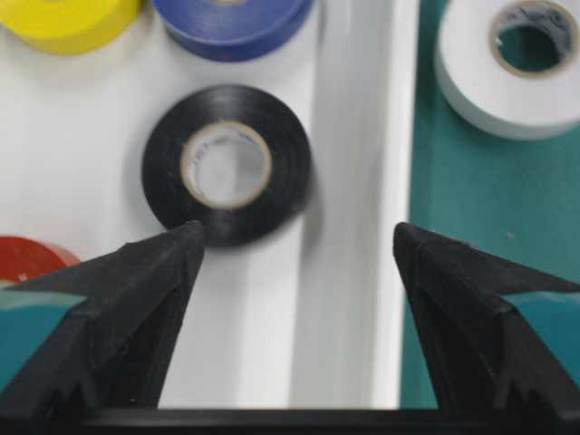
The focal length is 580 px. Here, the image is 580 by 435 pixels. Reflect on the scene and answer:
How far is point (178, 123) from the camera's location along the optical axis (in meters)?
0.224

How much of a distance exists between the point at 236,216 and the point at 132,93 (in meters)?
0.089

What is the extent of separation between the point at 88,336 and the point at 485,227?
7.09 inches

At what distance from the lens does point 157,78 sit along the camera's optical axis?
264 millimetres

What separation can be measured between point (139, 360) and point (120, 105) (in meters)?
0.161

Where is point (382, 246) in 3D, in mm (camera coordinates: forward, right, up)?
(193, 34, -11)

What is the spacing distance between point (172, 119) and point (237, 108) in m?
0.026

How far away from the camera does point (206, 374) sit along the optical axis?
0.229 metres

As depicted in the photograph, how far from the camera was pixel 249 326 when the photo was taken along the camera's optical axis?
0.231 m

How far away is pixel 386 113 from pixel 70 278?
0.129m

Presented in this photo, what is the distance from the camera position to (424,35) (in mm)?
252

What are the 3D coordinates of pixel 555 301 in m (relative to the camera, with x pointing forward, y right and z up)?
(0.097, 0.046, -0.015)

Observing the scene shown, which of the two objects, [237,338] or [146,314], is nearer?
[146,314]

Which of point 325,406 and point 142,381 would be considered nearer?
point 142,381

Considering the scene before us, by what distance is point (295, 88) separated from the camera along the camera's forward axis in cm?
25.3

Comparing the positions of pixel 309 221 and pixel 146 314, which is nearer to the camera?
pixel 146 314

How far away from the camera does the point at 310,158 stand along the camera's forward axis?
22.2 cm

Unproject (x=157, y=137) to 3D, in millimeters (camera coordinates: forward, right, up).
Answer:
(223, -48, 30)

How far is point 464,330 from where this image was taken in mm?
112

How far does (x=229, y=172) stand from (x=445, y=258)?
0.444ft

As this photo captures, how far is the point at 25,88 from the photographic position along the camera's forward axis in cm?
26.9
